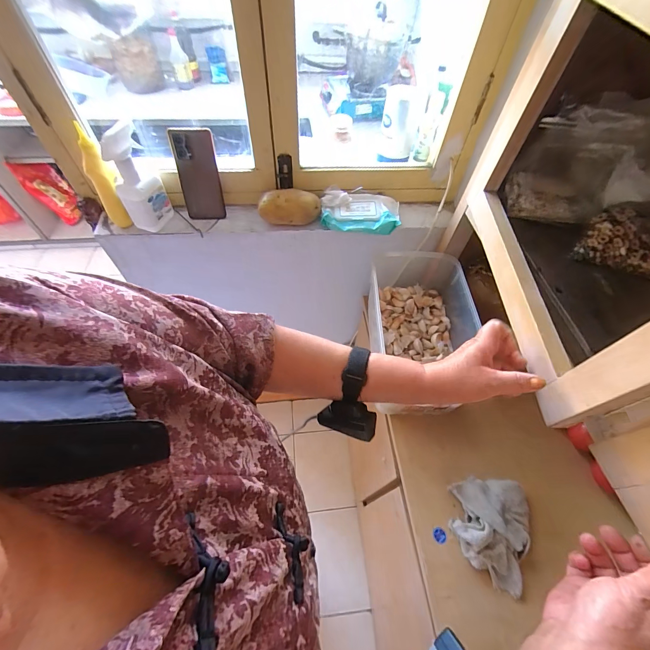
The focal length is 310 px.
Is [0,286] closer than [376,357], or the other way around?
[0,286]

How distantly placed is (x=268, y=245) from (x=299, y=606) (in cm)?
60.5

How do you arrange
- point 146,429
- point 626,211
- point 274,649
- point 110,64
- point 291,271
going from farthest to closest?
point 110,64 → point 291,271 → point 626,211 → point 274,649 → point 146,429

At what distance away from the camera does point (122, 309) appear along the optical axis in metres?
0.232

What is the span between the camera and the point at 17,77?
1.548 ft

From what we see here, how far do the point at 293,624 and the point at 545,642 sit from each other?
22.1cm

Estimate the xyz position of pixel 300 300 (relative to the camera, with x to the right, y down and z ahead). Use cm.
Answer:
(-6.4, -6.3, 81.4)

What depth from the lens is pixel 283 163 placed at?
0.633 metres

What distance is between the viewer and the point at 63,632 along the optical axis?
12.4 cm

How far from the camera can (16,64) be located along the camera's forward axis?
45.7 centimetres

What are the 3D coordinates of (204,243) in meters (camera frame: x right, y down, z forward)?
(-0.257, -0.174, 0.665)

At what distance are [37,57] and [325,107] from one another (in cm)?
116.9

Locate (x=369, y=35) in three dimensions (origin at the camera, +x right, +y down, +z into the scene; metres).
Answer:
(0.185, -1.196, 1.287)

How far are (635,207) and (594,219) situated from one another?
2.06 inches

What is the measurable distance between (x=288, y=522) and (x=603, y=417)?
0.358m

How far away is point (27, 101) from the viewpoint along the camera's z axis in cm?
50.5

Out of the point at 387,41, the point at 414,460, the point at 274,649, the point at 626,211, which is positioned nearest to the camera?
the point at 274,649

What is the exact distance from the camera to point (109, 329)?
197 mm

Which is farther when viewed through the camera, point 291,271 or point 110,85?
point 110,85

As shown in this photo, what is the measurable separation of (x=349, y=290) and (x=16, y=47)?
0.681 meters

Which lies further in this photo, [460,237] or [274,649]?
[460,237]

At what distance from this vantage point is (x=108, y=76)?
1.480 meters

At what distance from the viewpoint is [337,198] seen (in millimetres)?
660
